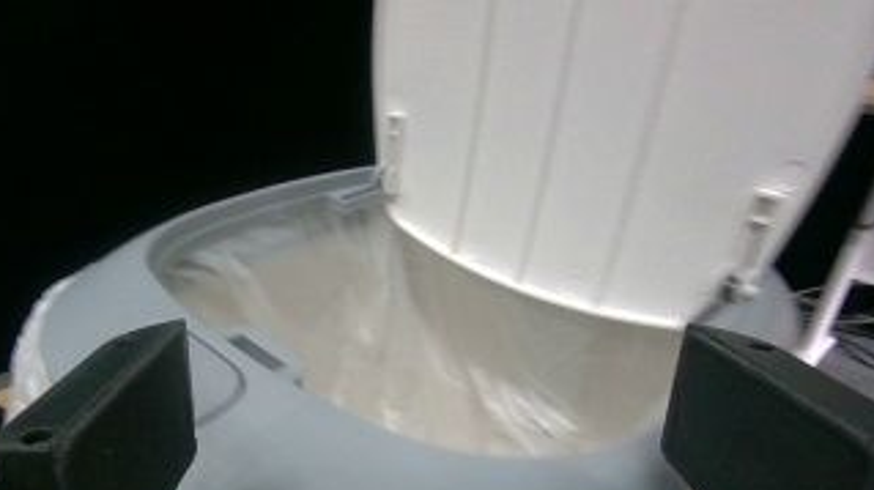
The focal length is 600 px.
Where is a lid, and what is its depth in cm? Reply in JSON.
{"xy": [609, 130], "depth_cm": 19.3}
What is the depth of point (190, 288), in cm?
22.3
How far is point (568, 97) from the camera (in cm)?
19.9
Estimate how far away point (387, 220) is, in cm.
27.3
